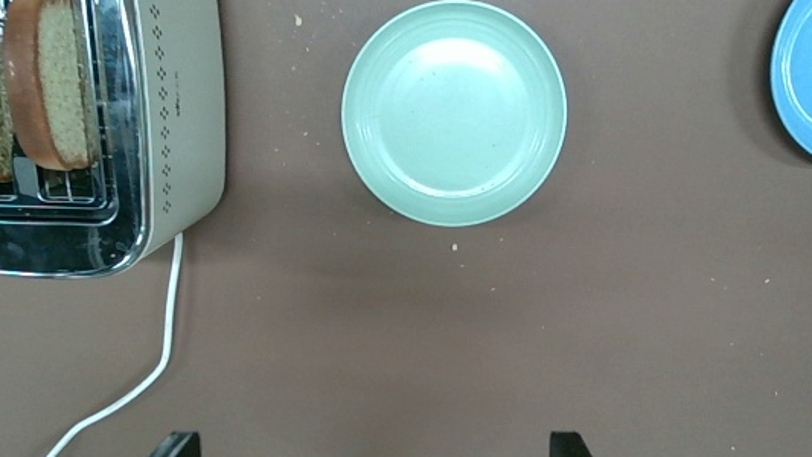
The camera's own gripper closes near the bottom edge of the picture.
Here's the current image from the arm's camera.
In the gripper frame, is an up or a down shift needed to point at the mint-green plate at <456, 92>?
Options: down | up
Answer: up
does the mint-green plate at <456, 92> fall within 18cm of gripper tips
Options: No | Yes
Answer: No
